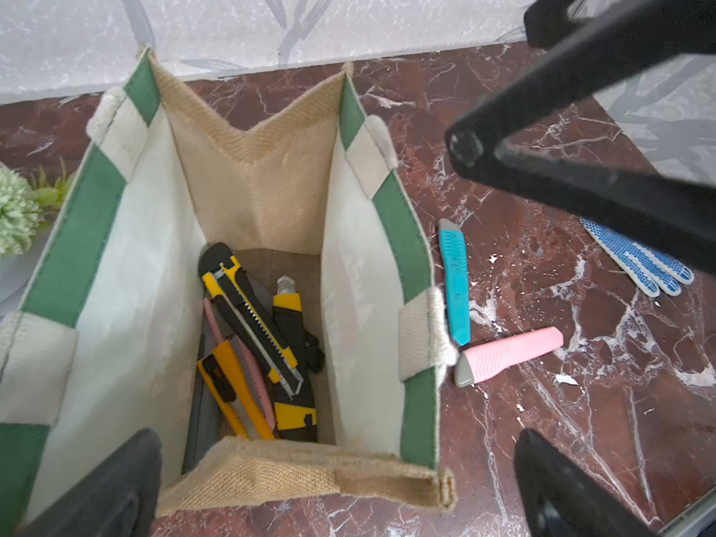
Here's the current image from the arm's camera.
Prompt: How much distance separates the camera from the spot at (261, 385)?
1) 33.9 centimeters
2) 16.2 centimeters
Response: 1

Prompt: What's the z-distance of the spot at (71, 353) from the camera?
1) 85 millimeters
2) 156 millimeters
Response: 2

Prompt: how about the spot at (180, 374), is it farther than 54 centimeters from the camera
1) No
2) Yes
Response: 1

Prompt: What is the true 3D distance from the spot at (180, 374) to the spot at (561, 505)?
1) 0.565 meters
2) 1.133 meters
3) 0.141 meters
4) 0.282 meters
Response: 4

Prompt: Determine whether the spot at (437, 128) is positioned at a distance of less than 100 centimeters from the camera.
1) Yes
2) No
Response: 1

